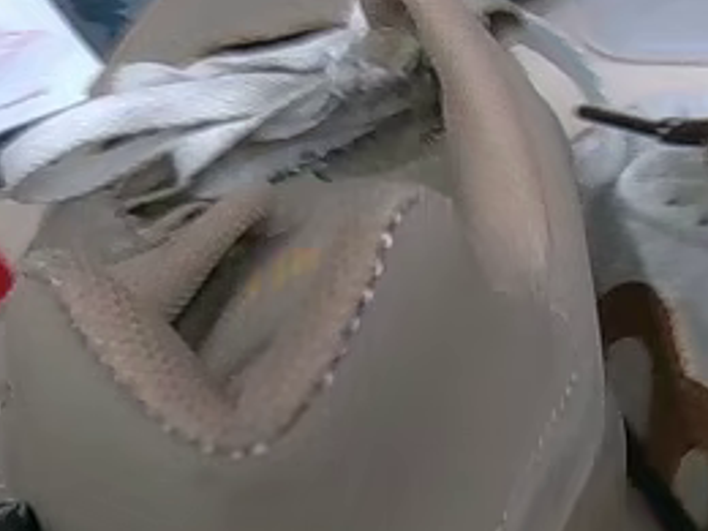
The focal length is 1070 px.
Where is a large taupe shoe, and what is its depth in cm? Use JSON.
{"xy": [281, 382], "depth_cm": 8.1}
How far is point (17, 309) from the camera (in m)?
0.094
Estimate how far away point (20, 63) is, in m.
0.348
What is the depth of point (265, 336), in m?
0.089
